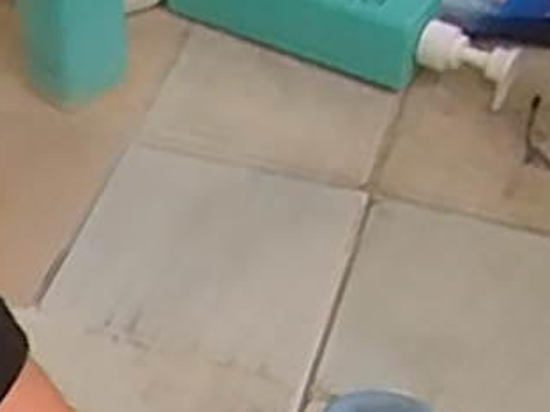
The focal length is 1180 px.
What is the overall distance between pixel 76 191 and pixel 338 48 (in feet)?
0.643

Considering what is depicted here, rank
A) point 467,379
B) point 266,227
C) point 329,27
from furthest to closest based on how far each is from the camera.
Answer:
point 329,27, point 266,227, point 467,379

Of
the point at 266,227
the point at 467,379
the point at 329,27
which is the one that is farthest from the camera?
the point at 329,27

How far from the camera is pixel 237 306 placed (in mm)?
655

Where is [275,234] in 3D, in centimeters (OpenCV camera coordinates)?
(-0.1, 1.7, 69.2)

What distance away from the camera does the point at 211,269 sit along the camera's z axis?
0.678 meters

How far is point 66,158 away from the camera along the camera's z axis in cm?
73.9

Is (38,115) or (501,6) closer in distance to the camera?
(38,115)

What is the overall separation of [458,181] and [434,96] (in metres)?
0.085

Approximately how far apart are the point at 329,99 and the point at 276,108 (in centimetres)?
3.6

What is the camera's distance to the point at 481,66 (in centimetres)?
77.6

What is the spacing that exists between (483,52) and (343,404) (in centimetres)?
37.1

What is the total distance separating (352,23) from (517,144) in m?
0.127

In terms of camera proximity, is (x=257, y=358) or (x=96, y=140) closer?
(x=257, y=358)

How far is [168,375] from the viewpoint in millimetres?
601

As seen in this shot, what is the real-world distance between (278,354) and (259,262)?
7.1cm

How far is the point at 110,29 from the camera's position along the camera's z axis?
29.78 inches

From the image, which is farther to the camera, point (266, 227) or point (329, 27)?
point (329, 27)

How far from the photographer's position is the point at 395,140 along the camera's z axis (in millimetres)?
747

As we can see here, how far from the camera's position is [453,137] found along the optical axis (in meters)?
0.774

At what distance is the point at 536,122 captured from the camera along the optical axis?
2.475ft

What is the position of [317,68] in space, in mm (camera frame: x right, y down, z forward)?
(27, -92, 801)

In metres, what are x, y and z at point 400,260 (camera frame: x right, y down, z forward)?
(0.069, 0.031, 0.676)
